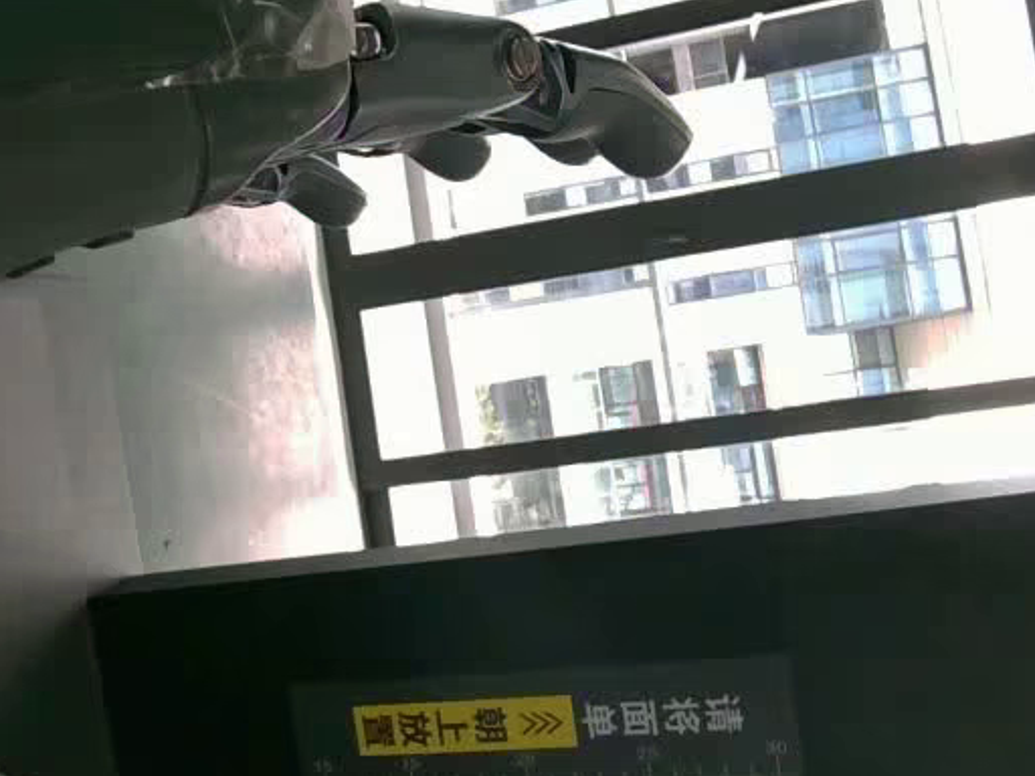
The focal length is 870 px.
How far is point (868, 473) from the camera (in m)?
1.787
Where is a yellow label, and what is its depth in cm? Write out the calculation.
Location: (492, 722)
Edge pixels: (354, 732), (574, 721)
Size in the image = √((574 − 354)² + (732 − 721)²) = 220 px
Real size ≈ 8.3 cm
Distance = focal length × real size ÷ size in the image = 870 × 8.3 ÷ 220 = 32.8 cm
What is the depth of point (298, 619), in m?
0.330
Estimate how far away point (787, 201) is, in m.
1.782
